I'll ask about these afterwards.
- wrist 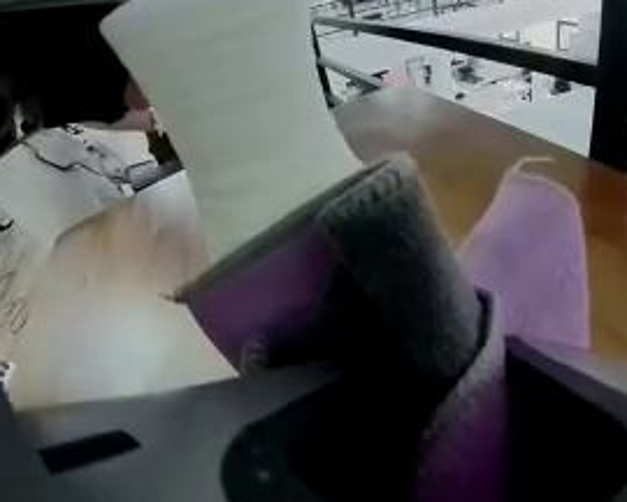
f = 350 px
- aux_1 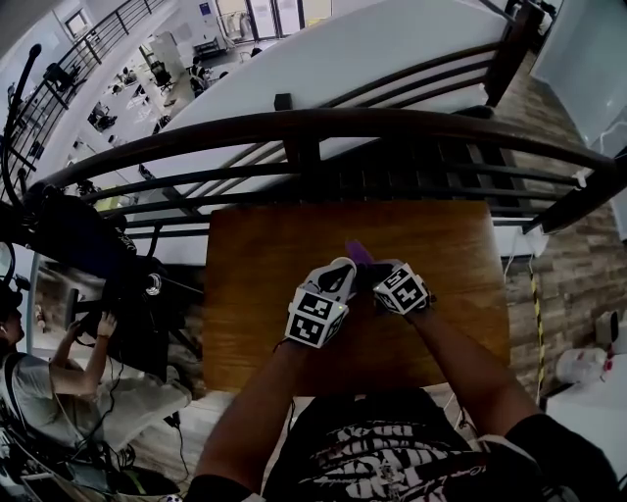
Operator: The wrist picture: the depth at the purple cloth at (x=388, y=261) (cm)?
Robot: 7.7 cm
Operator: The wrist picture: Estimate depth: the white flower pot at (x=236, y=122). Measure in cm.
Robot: 10.5 cm
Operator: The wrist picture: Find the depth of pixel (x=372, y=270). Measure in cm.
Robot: 7.9 cm
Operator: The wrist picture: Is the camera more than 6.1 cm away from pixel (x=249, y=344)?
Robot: Yes
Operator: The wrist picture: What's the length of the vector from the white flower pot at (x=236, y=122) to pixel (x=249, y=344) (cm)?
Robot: 6.3 cm
